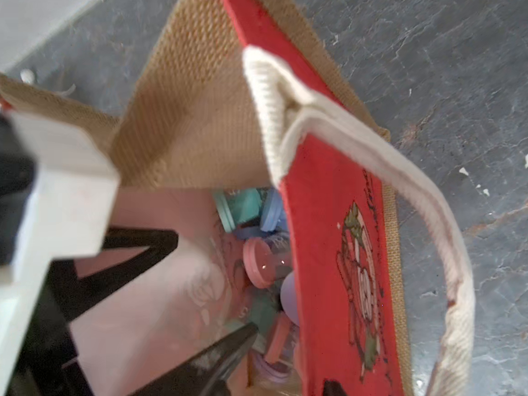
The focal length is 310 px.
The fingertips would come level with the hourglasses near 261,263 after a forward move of 16.0 cm.
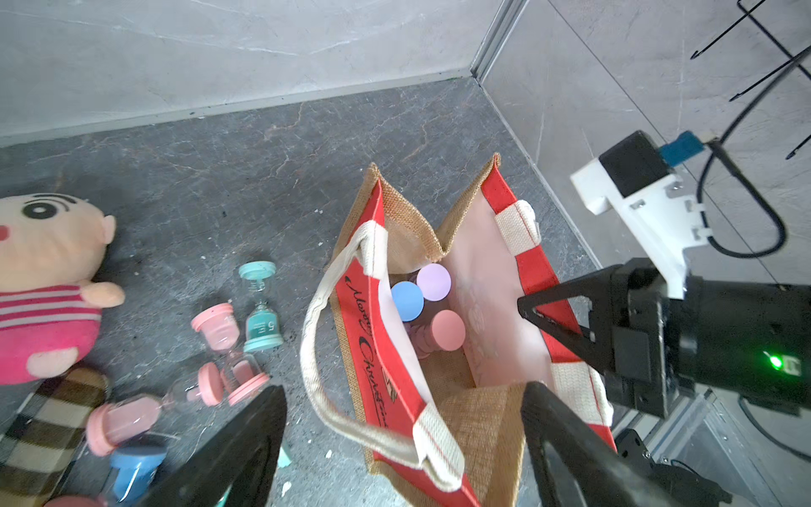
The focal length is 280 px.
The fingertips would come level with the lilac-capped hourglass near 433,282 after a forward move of 21.8 cm.
